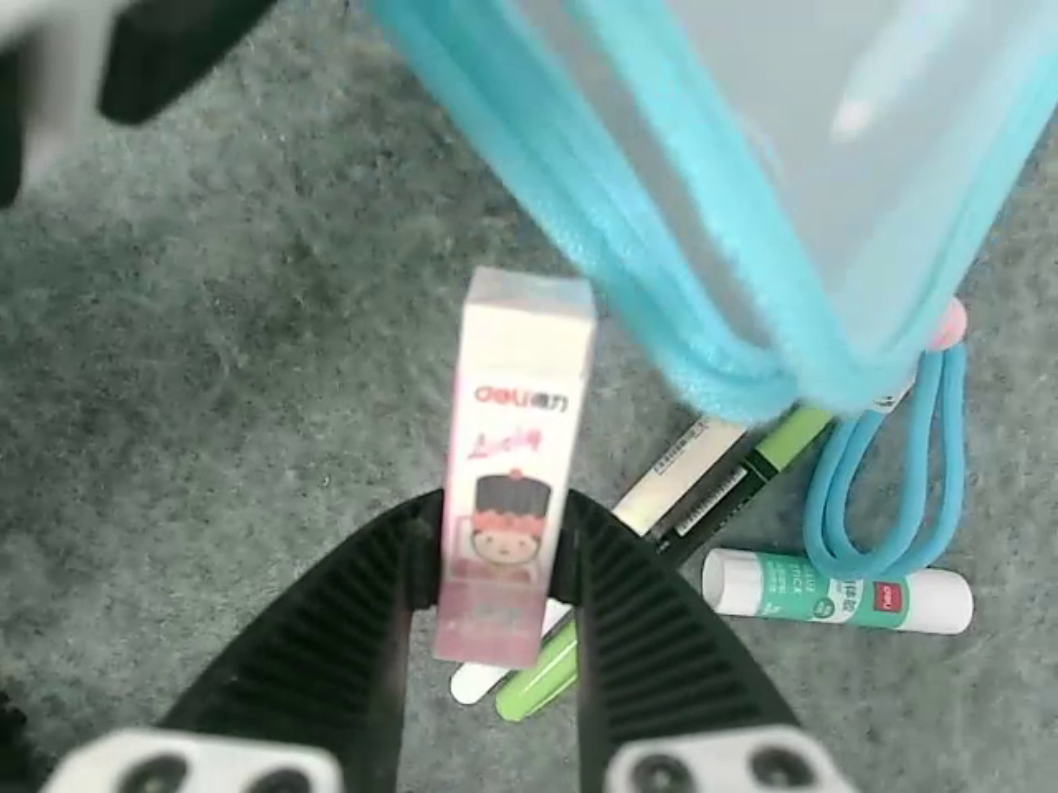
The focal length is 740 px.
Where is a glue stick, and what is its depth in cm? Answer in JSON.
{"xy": [835, 592], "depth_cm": 23.0}
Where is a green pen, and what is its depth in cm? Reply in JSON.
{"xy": [776, 445], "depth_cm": 22.6}
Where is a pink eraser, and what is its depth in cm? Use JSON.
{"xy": [514, 445], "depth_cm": 11.5}
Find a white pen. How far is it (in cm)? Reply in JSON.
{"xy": [678, 473], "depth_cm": 22.2}
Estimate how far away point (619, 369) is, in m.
0.221
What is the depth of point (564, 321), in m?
0.108
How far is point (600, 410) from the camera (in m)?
0.223
